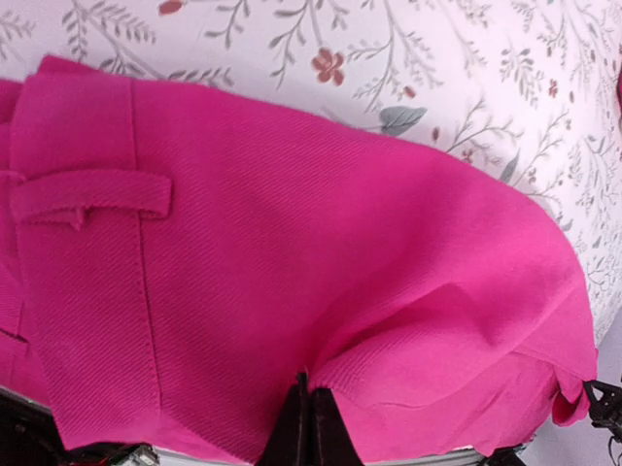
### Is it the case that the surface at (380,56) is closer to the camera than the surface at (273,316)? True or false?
false

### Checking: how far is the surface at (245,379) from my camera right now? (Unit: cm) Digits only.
10.7

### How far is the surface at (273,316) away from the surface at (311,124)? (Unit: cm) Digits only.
8.0

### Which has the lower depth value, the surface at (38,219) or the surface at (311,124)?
surface at (38,219)

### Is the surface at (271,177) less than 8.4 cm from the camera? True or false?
false

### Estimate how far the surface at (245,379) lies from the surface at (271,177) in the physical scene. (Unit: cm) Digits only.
7.7

